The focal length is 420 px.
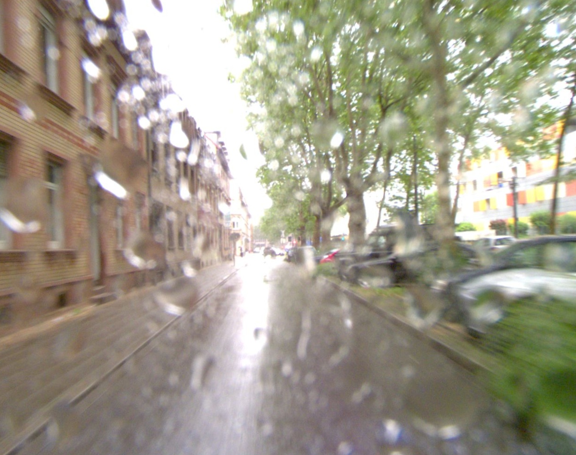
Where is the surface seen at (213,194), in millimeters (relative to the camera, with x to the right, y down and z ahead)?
(-6861, -2928, 37887)

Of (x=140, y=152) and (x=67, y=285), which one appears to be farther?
(x=140, y=152)

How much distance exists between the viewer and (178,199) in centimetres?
2231

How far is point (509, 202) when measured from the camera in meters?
48.2

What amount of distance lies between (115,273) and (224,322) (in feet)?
16.3

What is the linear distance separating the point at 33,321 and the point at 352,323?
6245 millimetres

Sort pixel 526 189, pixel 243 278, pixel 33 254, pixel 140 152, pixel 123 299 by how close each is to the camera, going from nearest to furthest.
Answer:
pixel 33 254 → pixel 123 299 → pixel 140 152 → pixel 243 278 → pixel 526 189

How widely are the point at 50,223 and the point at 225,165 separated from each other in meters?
40.6

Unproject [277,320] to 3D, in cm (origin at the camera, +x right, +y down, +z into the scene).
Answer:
(-27, 210, 943)

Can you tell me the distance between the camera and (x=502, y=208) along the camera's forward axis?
50634 mm

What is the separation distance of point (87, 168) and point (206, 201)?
2214 centimetres

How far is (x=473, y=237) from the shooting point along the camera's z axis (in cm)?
4732

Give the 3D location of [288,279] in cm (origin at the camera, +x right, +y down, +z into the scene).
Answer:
(-10, 243, 1964)

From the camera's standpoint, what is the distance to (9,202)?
7.40 metres

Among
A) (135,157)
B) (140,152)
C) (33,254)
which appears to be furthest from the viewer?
(140,152)

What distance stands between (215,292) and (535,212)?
3428 cm

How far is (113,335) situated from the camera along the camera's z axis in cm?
760

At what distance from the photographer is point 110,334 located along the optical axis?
25.4 feet

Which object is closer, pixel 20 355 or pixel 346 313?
pixel 20 355

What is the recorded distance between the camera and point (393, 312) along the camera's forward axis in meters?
9.25

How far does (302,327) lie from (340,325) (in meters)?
0.76

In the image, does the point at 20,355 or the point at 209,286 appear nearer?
the point at 20,355

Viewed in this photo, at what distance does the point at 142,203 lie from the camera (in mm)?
15829
